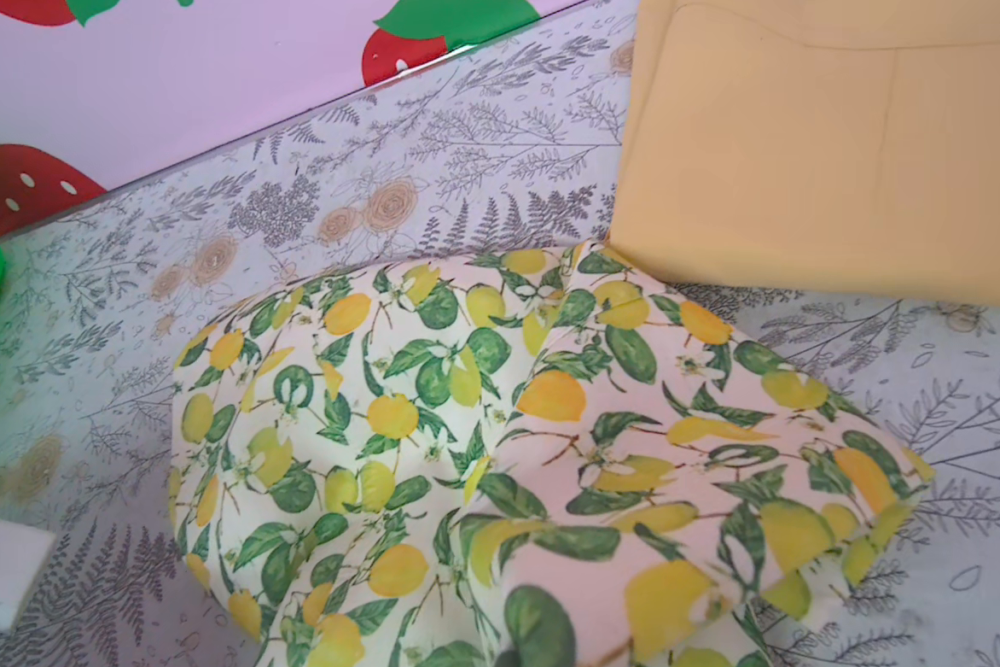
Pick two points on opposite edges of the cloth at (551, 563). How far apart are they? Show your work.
Real span ≈ 27.8 cm
Edges: (189, 564), (871, 563)
Span in pixels = sqrt((871 - 189)^2 + (564 - 563)^2) = 682 px
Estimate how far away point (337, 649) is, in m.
0.190
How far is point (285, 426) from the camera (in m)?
0.269
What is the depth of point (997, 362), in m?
0.221
